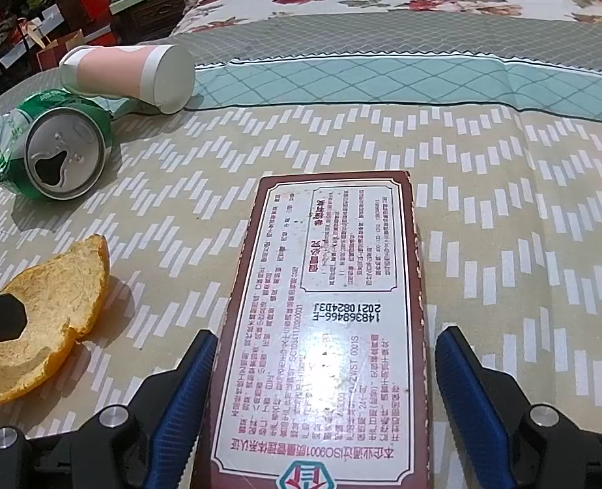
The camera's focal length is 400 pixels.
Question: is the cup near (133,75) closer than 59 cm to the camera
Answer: Yep

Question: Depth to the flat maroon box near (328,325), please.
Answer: 11.0 cm

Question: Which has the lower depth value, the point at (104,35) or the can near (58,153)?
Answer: The can near (58,153)

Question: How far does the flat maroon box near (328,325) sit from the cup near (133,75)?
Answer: 22.3 cm

